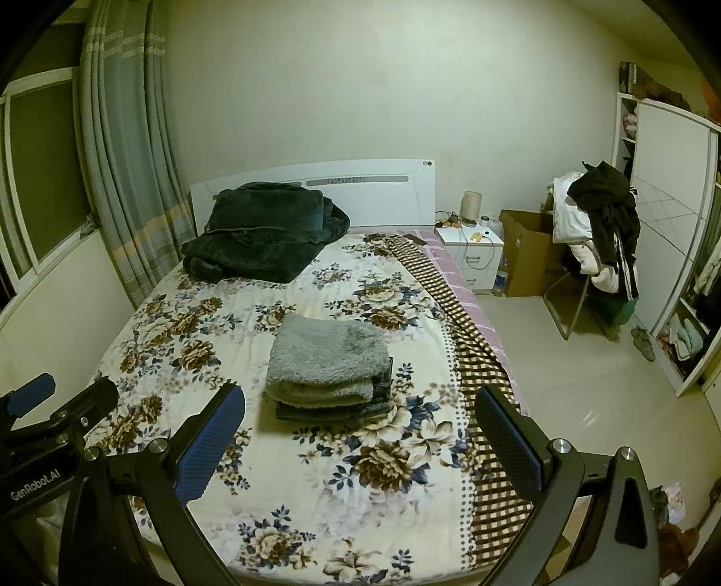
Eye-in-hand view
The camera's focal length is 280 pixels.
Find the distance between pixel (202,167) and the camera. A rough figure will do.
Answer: 66 in.
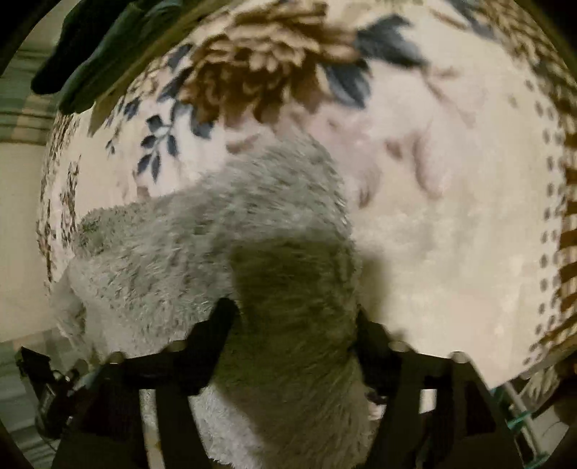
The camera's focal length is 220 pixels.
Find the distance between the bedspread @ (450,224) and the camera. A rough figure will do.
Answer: 5 in.
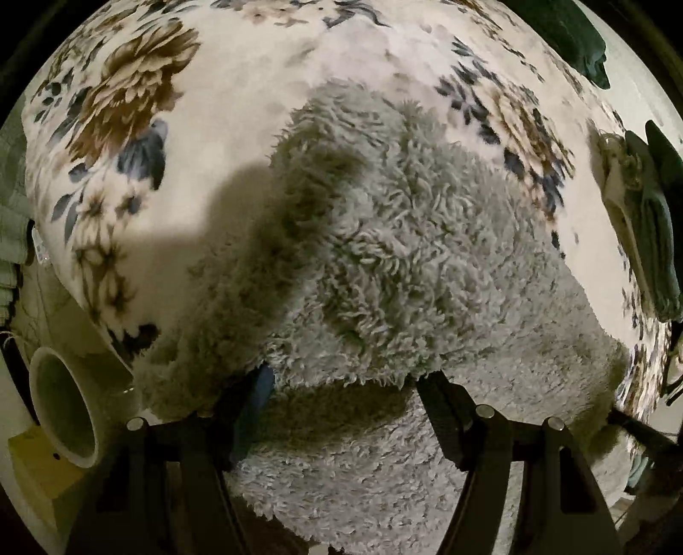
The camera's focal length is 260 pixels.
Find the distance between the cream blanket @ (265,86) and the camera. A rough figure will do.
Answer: 5 in.
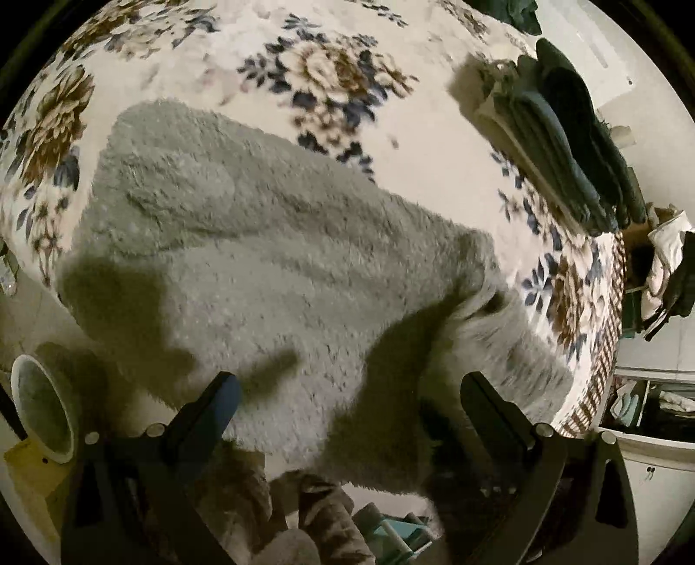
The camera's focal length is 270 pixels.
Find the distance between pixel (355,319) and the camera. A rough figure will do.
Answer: 9 in.
